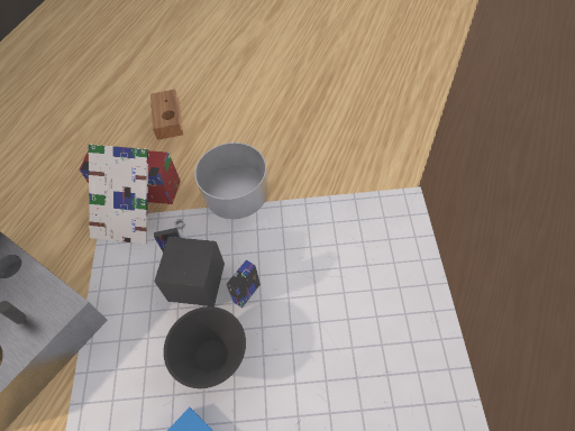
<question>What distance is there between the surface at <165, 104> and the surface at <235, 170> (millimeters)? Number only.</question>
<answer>167</answer>
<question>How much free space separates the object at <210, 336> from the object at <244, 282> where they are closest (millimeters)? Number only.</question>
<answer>22</answer>
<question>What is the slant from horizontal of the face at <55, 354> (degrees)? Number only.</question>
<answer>90</answer>
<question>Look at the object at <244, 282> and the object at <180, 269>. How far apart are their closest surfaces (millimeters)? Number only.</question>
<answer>22</answer>
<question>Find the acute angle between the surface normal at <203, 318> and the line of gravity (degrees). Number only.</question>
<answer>57</answer>
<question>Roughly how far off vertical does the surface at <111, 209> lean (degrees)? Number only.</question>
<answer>46</answer>
